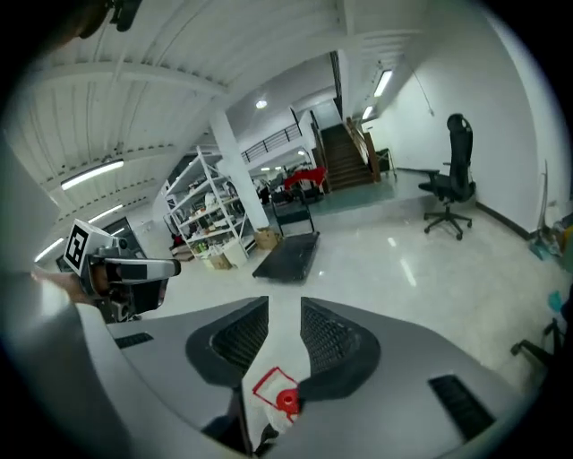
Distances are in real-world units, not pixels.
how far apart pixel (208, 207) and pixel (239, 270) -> About 1.22 metres
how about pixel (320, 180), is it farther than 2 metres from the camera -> Yes
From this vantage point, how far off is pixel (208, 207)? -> About 2.18 metres
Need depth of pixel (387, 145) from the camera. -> About 3.69 metres
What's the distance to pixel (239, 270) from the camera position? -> About 2.01 metres
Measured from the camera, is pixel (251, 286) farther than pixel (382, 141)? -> No
